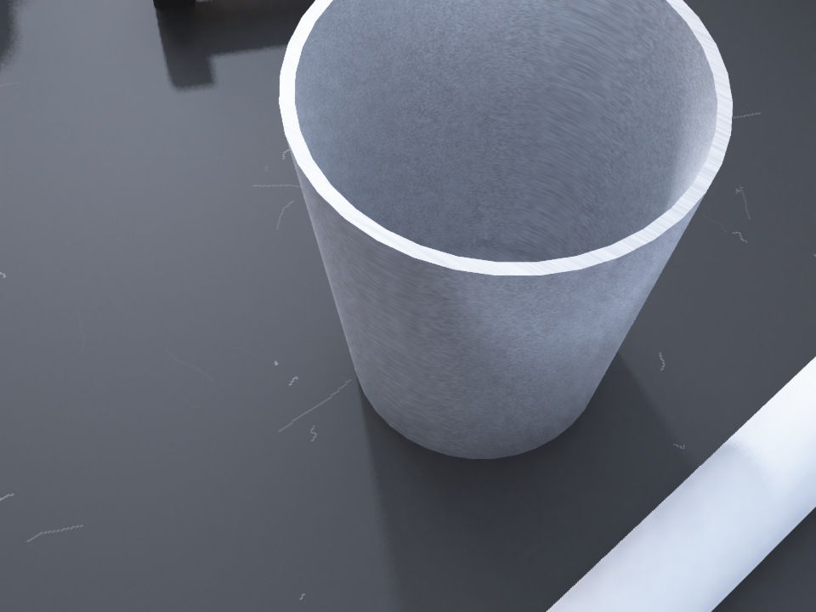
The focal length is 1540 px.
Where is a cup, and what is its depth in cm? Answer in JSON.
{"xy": [497, 182], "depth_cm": 38.4}
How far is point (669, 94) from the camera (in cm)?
32.9
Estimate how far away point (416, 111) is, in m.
0.36
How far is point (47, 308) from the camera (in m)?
0.39
